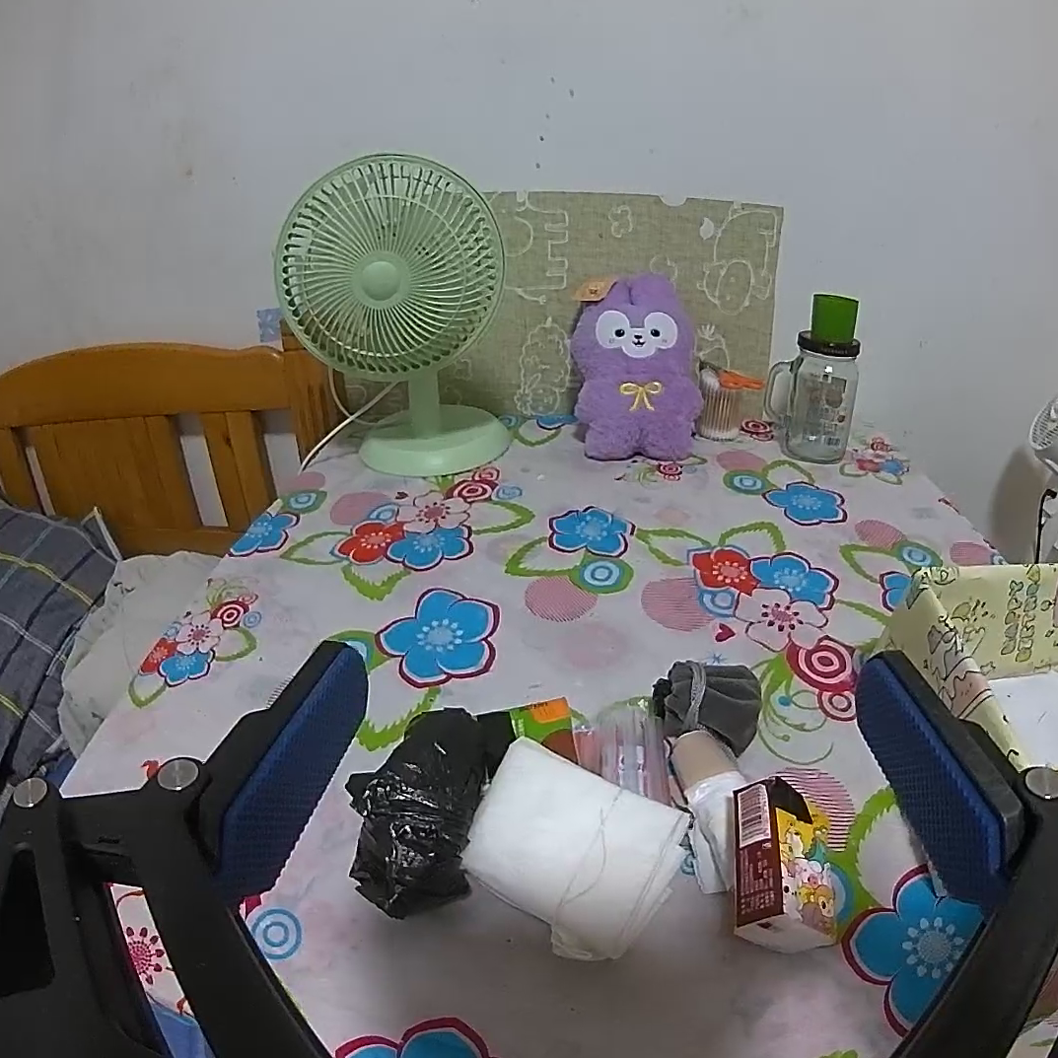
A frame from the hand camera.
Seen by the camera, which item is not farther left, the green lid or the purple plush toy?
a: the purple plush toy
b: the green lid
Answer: b
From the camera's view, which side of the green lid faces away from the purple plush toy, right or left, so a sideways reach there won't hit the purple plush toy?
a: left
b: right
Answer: b
